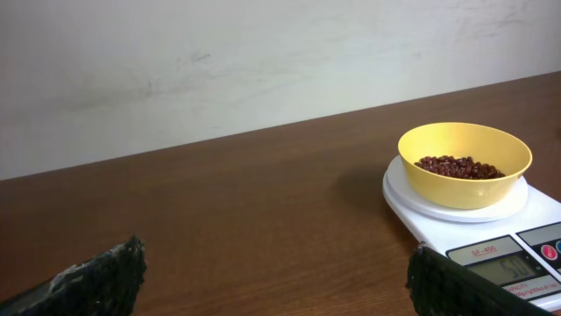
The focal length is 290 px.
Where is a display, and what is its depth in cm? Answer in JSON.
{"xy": [503, 270], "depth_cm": 24.6}
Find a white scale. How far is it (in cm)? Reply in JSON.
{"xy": [500, 238], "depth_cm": 27.0}
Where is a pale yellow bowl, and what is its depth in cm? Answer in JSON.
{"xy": [458, 140], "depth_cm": 35.9}
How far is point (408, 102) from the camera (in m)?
0.65
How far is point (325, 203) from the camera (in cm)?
38.6
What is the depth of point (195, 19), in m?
0.51
